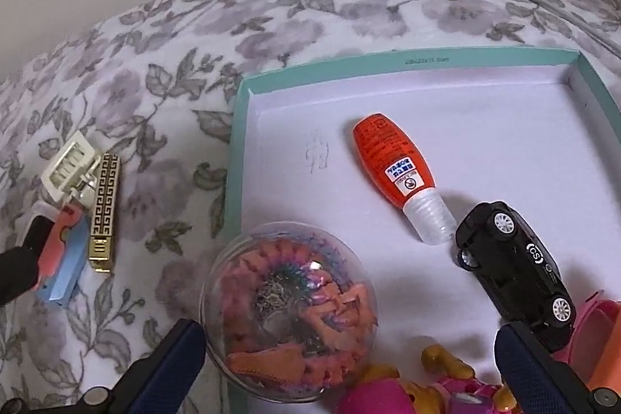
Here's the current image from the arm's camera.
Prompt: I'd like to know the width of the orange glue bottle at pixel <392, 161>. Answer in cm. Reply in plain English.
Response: The width across the orange glue bottle at pixel <392, 161> works out to 2.6 centimetres.

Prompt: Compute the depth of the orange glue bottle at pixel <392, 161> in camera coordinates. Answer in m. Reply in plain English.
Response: From the lens, the orange glue bottle at pixel <392, 161> is about 0.170 metres away.

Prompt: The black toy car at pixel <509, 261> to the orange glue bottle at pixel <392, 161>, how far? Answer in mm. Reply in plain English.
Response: The orange glue bottle at pixel <392, 161> lies at a distance from the black toy car at pixel <509, 261> of about 74 millimetres.

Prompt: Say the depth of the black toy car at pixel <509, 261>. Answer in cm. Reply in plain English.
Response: The black toy car at pixel <509, 261> has a depth from the camera of 13.4 centimetres.

